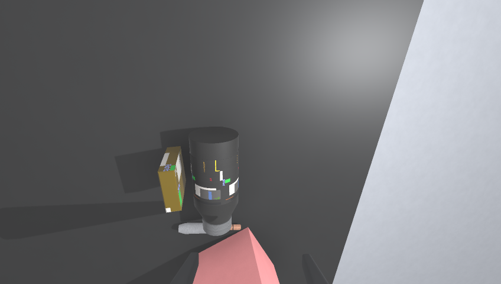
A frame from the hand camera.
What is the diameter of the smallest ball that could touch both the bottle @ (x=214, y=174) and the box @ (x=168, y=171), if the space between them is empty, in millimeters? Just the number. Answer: 8
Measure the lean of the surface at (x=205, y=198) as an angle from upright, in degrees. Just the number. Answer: 64
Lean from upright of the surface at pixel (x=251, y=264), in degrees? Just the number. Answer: 0
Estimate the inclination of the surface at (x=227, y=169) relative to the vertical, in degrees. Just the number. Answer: 63
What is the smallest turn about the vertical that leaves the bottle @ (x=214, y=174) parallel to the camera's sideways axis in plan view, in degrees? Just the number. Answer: 89
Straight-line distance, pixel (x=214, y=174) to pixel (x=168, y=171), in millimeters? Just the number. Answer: 37
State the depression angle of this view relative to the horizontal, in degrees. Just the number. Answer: 66
